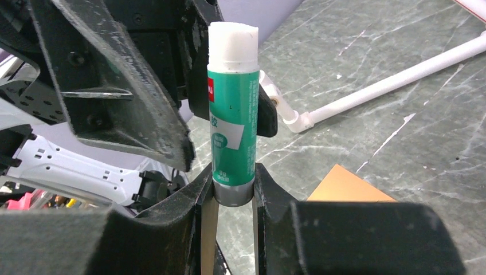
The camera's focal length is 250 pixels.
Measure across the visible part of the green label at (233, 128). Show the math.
Real span ≈ 1.9 cm
Edges: (210, 128), (256, 128)
Span in pixels = 256 − 210 = 46 px
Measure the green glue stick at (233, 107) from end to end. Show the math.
Real span ≈ 7.5 cm
Edges: (233, 23), (233, 206)
Span in pixels = 206 − 23 = 183 px
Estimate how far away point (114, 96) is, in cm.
10.7
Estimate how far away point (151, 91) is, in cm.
8.9
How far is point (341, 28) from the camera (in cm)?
62.0
